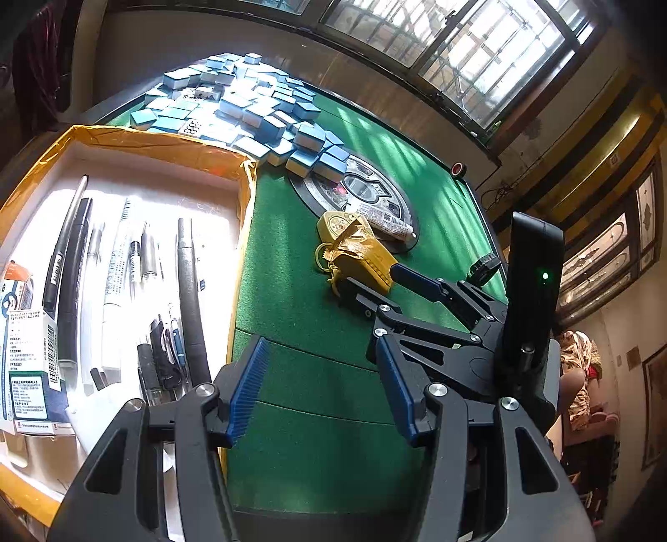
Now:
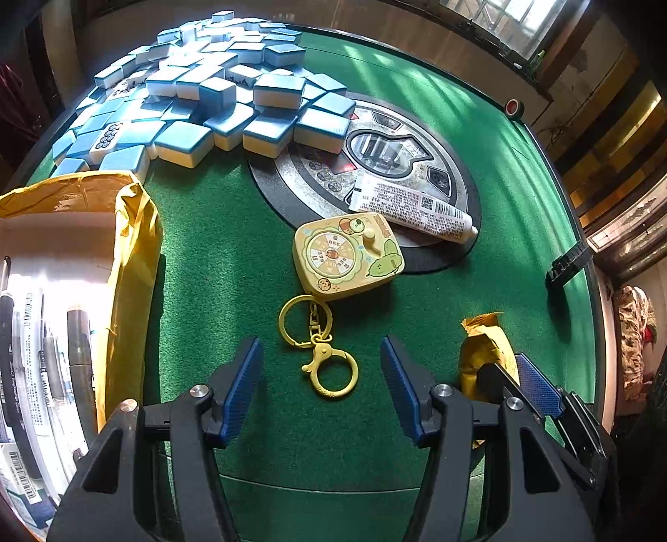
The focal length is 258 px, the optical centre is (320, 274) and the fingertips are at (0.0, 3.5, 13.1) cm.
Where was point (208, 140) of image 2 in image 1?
[267, 155]
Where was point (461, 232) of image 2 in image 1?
[405, 234]
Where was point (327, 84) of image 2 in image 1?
[333, 139]
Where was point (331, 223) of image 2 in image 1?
[340, 213]
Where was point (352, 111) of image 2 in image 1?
[346, 160]
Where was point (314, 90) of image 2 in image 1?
[326, 142]
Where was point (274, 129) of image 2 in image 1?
[307, 160]
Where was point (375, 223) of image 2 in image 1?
[361, 219]
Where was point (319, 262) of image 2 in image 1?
[336, 229]
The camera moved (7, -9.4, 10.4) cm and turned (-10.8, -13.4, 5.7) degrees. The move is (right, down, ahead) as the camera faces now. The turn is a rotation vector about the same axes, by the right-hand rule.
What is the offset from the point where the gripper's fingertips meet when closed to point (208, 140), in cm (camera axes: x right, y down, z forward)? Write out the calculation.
Match in image 1: (267, 155)
Lens distortion: too large to triangulate
Depth by eye ≈ 16.9 cm
Right of the camera ≈ -8.8 cm
Down from the camera ≈ -10.5 cm
From the fingertips = (right, down, depth) − fingertips = (-8.8, -10.5, 16.9) − (0.0, 3.5, 13.1) = (-8.8, -14.0, 3.8) cm
Between the fingers? no
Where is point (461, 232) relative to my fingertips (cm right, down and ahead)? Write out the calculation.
Match in image 1: (405, 234)
Lens distortion: significant, but it mostly cancels in the depth
Corrected for the turn = (405, 234) rotated by (10.8, 13.4, -5.7) degrees = (478, 161)
Disparity in y = 161 − 232 = -71 px
Pixels from centre = 161 − 274 = -113 px
Depth = (focal length × move down − pixels from centre × move ahead) / disparity = (258 × (-9.4) − (-113) × 10.4) / (-71) = (-2425.2 − (-1175.2)) / (-71) = -1250 / (-71) = 17.6 cm
Right of the camera ≈ 10.9 cm
Down from the camera ≈ -3.2 cm
From the fingertips = (right, down, depth) − fingertips = (10.9, -3.2, 17.6) − (0.0, 3.5, 13.1) = (10.9, -6.7, 4.5) cm
Between the fingers? no
